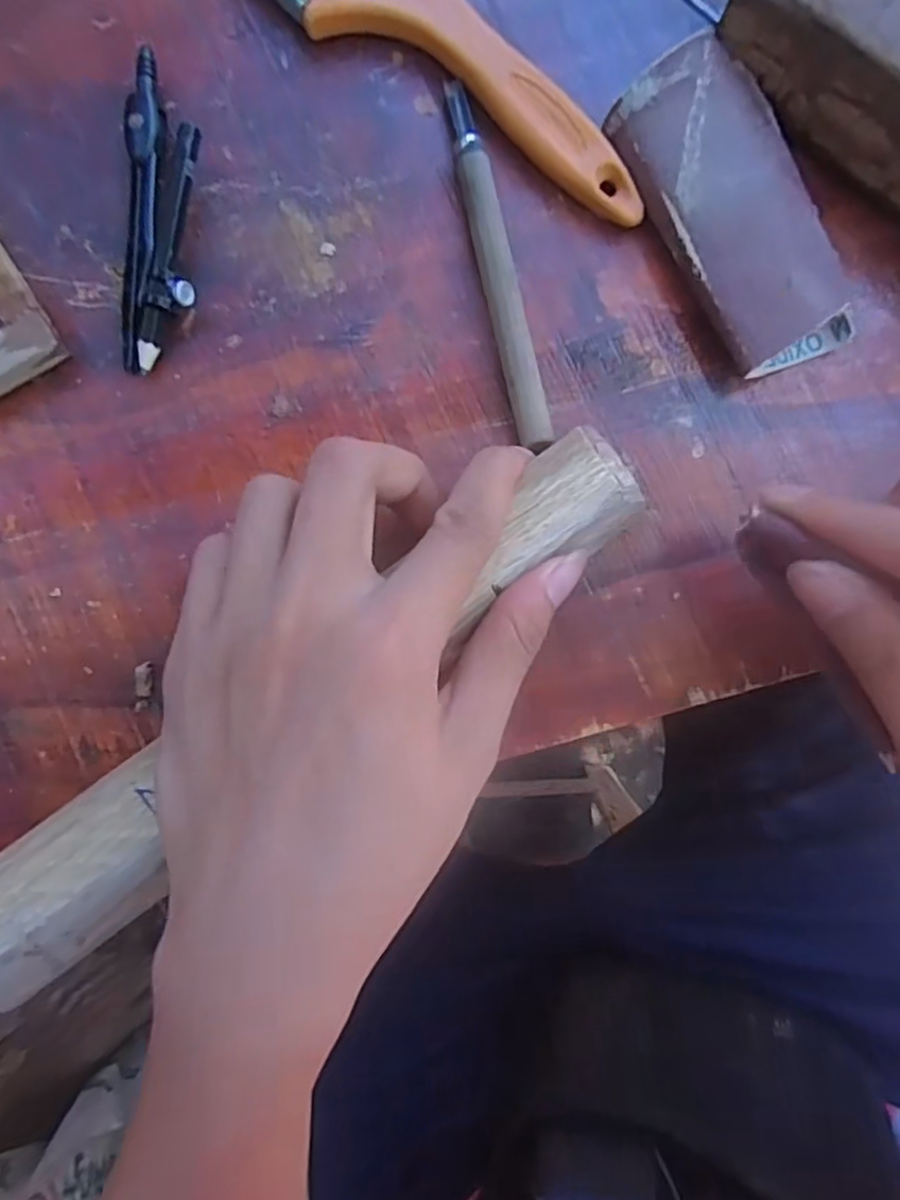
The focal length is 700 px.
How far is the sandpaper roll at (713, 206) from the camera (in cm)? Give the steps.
Edge pixels: (655, 62), (815, 357)
Physical size ≈ 11.2 cm
Apparent size = √((815 - 655)² + (357 - 62)²) = 336 px
Depth = focal length × physical size / apparent size = 700 × 11.2 / 336 = 23.3 cm
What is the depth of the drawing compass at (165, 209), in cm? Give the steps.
Edge pixels: (149, 47), (147, 374)
Physical size ≈ 11.0 cm
Apparent size = √((149 - 147)² + (374 - 47)²) = 327 px
Depth = focal length × physical size / apparent size = 700 × 11.0 / 327 = 23.5 cm
